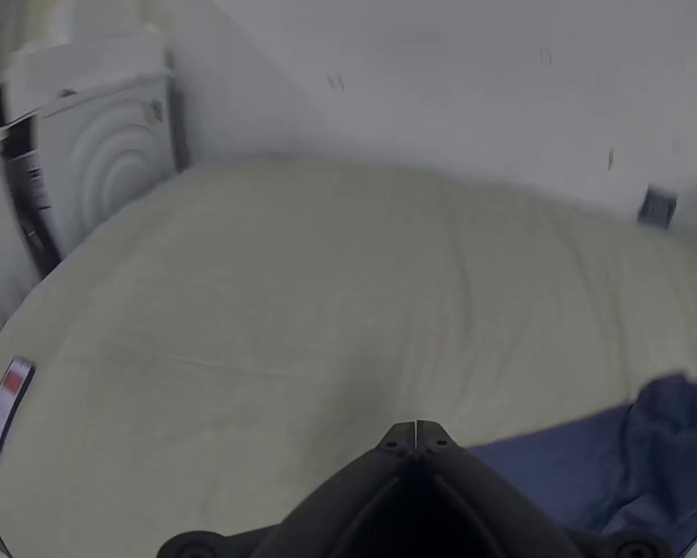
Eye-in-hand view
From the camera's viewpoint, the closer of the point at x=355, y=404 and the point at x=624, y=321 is the point at x=355, y=404.
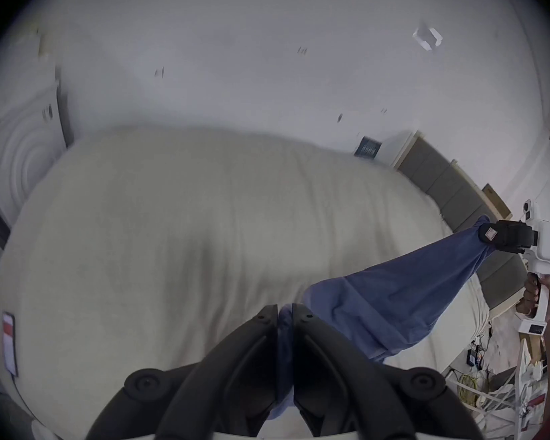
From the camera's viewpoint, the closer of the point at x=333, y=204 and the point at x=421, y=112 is the point at x=333, y=204.
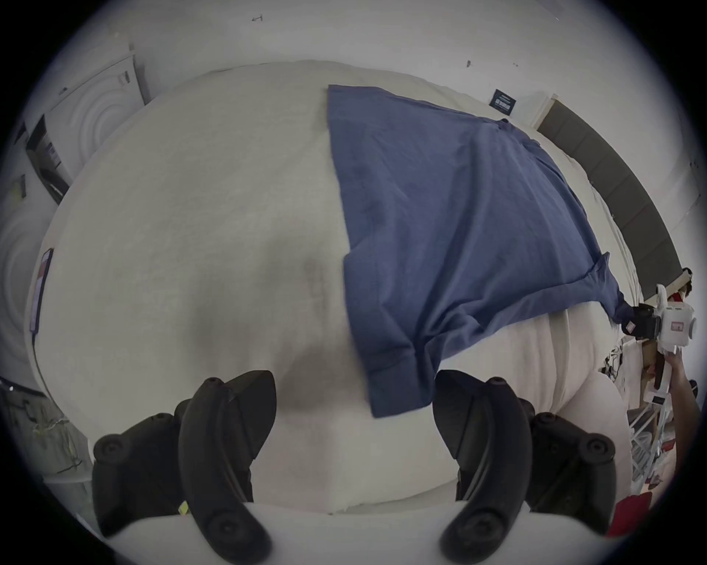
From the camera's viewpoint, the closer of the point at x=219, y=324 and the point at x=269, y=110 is the point at x=219, y=324.
